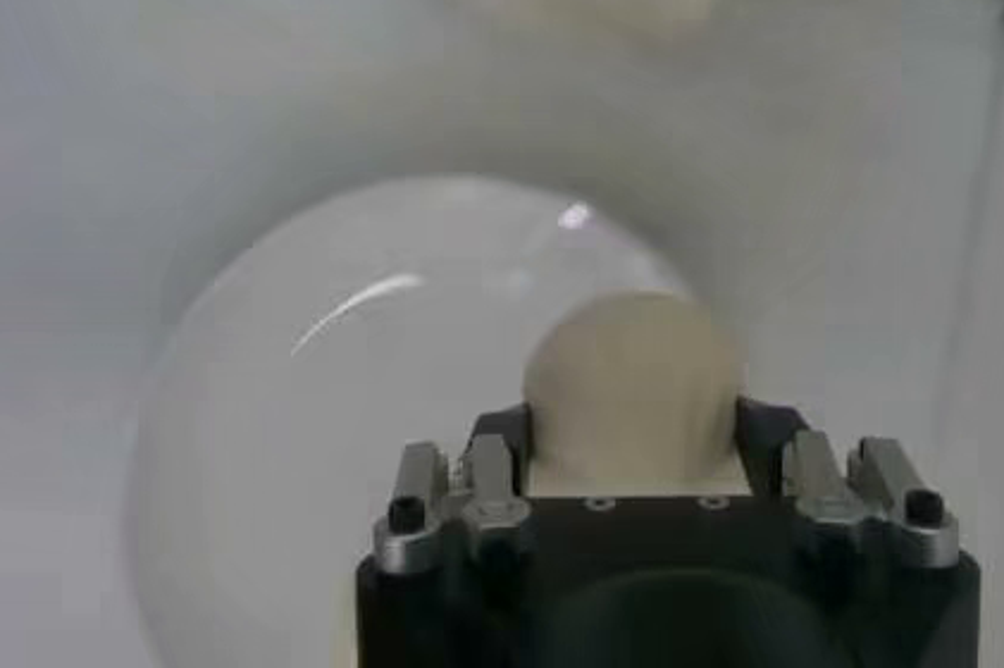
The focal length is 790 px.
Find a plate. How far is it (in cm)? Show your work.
Pixel: (354, 339)
Edge pixels: (140, 607), (542, 192)
Apparent size = √((542 − 140)² + (607 − 192)²) = 578 px
Actual size ≈ 27.6 cm
Depth = focal length × actual size ÷ apparent size = 790 × 27.6 ÷ 578 = 37.7 cm
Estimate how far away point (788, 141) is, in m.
0.490
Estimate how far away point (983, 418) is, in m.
0.525
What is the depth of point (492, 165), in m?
0.434
